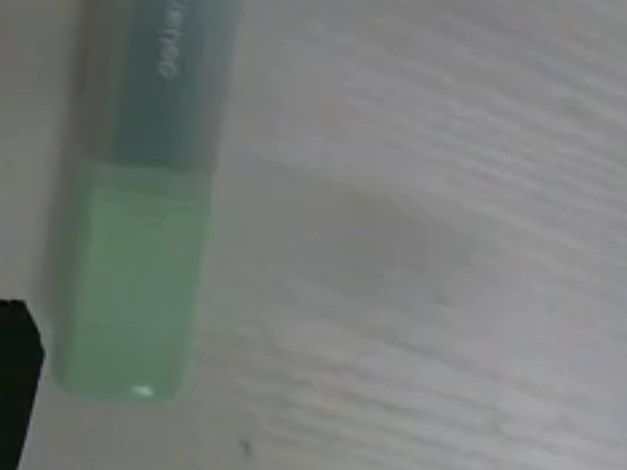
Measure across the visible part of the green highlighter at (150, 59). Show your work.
True size ≈ 2.4 cm
Edge pixels: (90, 52), (229, 70)
Size in the image = √((229 − 90)² + (70 − 52)²) = 140 px
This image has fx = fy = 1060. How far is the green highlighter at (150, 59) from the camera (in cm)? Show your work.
Distance from the camera = focal length × true size / size in the image = 1060 × 2.4 / 140 = 18.2 cm
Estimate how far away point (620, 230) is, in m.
0.21
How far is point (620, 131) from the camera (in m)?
0.20
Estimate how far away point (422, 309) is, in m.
0.21
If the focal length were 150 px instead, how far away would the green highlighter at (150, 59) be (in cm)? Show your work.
Distance from the camera = focal length × true size / size in the image = 150 × 2.4 / 140 = 2.6 cm
